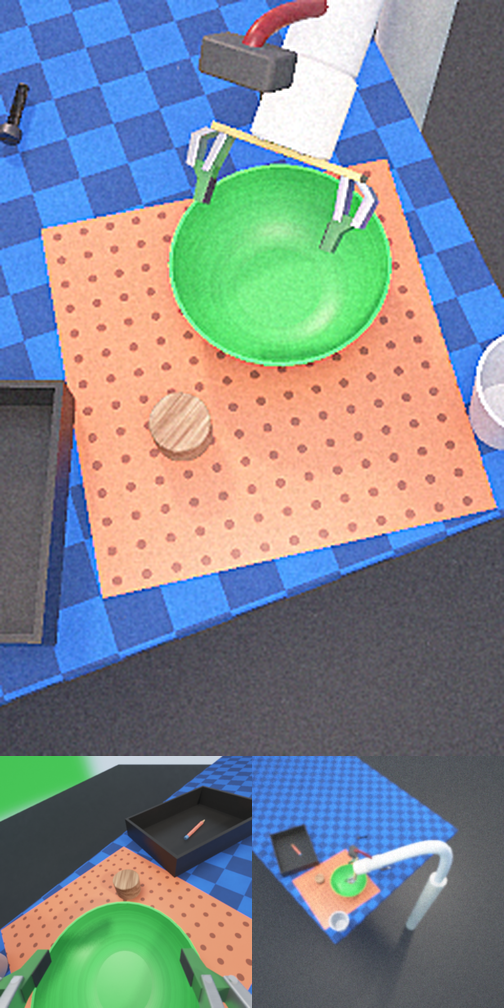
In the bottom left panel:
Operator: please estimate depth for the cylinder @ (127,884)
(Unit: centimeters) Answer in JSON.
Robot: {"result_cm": 26.6}
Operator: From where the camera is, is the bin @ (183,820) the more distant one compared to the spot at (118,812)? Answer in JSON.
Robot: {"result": false}
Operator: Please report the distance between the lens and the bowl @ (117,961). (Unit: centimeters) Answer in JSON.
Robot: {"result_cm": 21.6}
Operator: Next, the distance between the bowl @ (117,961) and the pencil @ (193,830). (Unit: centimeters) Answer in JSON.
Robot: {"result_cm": 35.4}
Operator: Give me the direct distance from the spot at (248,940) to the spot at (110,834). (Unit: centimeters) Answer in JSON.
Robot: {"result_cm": 219.8}
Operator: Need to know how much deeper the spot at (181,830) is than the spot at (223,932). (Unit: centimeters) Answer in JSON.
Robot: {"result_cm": 17.7}
